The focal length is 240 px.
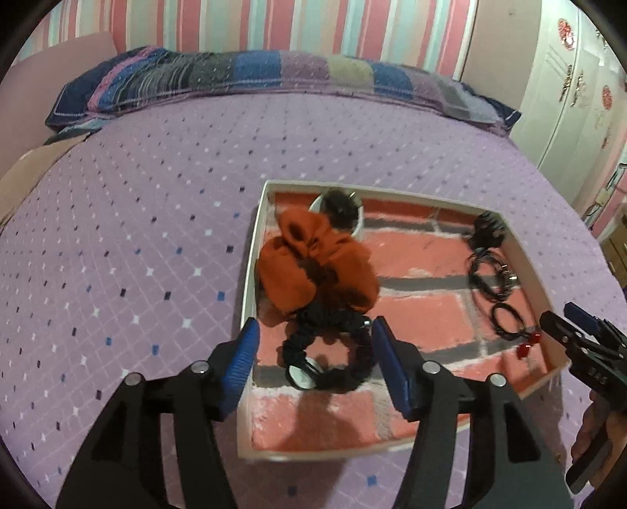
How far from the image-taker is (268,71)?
24.32 inches

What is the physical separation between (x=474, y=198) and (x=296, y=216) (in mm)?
345

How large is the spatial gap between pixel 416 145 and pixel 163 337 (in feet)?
1.80

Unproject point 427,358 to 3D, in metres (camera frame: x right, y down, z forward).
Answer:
(0.093, 0.083, 0.170)

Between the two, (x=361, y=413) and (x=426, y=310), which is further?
(x=426, y=310)

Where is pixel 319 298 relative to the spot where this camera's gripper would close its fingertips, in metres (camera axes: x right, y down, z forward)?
(0.004, -0.006, 0.034)

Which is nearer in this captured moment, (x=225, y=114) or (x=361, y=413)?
(x=361, y=413)

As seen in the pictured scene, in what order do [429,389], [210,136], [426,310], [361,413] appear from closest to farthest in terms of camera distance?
[429,389] → [361,413] → [426,310] → [210,136]

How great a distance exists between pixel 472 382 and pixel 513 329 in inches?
8.20

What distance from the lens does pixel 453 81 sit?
3.043ft

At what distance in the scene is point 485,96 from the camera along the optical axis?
0.88 meters

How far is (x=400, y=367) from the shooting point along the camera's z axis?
76 mm

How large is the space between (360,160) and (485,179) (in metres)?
0.31

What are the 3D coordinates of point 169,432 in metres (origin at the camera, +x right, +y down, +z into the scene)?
(-0.101, 0.123, 0.112)

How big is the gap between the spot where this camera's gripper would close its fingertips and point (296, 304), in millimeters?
31

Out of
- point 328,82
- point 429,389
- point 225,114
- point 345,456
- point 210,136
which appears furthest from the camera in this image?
point 328,82

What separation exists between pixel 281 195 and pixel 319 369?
0.18 m

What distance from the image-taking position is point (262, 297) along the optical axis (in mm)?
190

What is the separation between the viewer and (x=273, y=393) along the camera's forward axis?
145 millimetres

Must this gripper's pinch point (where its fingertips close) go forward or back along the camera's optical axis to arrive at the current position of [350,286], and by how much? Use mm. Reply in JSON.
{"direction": "forward", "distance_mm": 22}

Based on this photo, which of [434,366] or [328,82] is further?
[328,82]

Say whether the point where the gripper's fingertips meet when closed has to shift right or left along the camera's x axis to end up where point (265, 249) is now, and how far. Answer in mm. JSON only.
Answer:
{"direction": "left", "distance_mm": 35}

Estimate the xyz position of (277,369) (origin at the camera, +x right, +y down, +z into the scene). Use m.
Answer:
(-0.026, 0.079, 0.156)

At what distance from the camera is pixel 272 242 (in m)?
0.18

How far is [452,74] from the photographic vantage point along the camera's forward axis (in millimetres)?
1052

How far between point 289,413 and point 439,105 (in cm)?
106.9

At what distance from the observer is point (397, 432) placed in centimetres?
13.1
